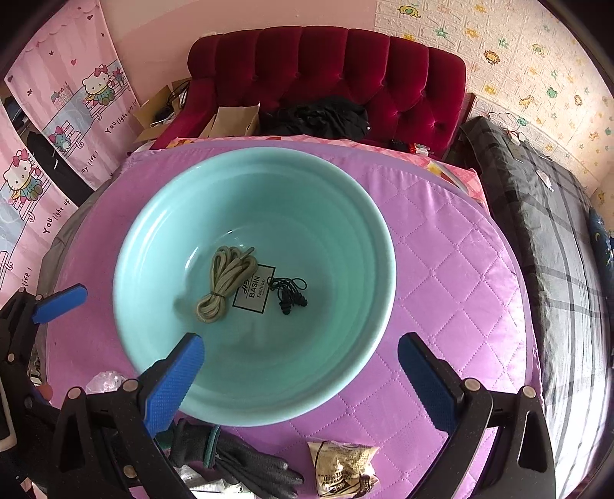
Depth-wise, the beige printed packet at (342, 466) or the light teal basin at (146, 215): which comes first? beige printed packet
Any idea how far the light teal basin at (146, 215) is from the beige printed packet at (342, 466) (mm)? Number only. 339
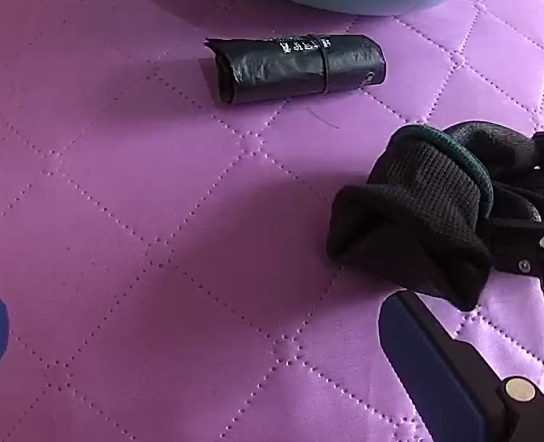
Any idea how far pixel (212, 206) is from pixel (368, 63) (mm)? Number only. 94
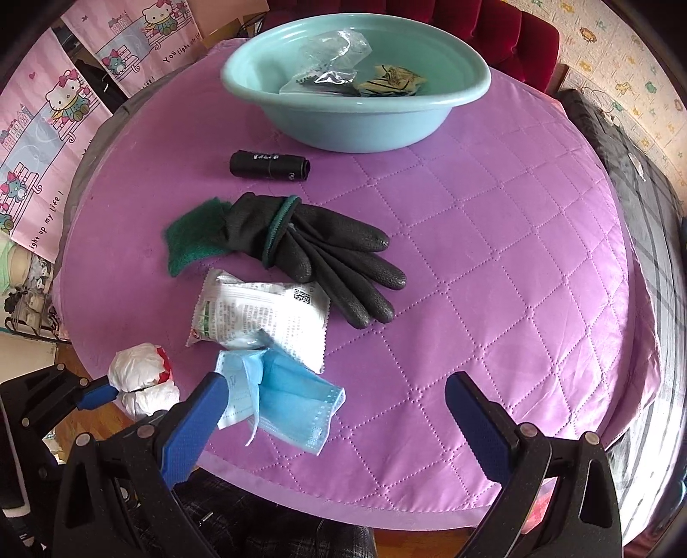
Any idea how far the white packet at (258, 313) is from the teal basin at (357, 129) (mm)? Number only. 164
